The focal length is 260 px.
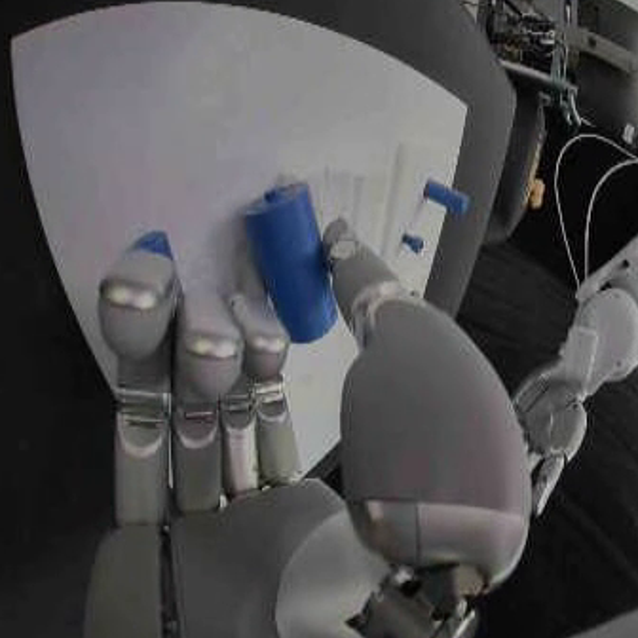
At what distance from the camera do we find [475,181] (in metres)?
0.375

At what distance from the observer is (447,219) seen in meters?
0.336

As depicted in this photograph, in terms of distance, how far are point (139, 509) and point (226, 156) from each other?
0.118m

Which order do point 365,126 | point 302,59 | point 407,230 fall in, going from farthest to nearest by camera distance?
point 407,230
point 365,126
point 302,59

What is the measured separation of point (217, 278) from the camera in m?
0.123

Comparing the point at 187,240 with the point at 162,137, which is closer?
the point at 162,137

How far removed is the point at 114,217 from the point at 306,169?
0.098 meters

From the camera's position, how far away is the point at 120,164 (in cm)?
7.0

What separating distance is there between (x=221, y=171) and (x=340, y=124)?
0.252ft

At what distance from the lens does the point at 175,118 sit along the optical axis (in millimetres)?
79

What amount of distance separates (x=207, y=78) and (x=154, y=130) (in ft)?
0.090

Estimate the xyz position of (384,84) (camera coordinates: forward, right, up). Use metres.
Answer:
(0.145, 0.046, 0.127)

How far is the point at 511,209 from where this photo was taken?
1082 millimetres

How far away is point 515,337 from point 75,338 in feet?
6.196

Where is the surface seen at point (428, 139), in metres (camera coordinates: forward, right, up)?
(0.208, 0.104, 0.135)

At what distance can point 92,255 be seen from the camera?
0.074m

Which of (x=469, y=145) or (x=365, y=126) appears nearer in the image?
(x=365, y=126)

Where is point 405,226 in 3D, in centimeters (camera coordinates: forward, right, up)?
(23.3, 8.3, 7.1)

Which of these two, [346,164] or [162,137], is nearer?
[162,137]

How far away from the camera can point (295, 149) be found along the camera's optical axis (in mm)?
123

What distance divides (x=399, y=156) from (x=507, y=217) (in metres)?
1.347

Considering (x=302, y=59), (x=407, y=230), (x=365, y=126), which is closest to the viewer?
(x=302, y=59)

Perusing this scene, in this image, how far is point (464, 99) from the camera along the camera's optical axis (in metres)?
0.237
